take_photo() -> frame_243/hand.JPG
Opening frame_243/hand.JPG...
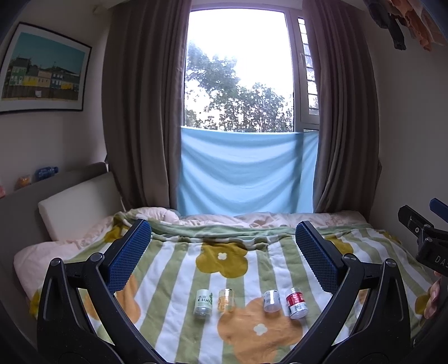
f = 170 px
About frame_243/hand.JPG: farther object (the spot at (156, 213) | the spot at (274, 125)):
the spot at (274, 125)
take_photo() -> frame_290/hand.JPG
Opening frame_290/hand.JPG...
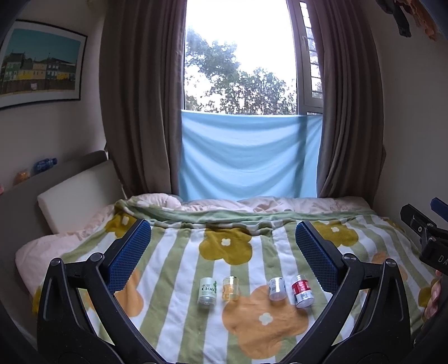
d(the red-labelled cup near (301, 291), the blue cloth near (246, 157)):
0.933 m
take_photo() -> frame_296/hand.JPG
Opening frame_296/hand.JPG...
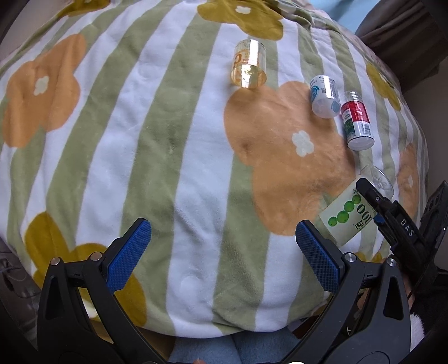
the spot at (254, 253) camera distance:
0.227 m
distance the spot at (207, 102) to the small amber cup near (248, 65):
0.090 m
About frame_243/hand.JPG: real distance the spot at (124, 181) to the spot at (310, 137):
1.393 m
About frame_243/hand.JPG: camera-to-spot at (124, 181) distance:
1.072 m
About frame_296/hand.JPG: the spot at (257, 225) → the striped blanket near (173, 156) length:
0.155 m
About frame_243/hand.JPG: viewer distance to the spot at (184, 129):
1.178 m
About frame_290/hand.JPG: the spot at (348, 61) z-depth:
0.688 m
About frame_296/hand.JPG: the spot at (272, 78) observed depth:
0.301 m
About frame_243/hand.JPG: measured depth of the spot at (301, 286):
0.502 m
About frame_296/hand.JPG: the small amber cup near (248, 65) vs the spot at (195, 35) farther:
the spot at (195, 35)
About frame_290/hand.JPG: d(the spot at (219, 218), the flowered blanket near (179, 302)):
0.478 m
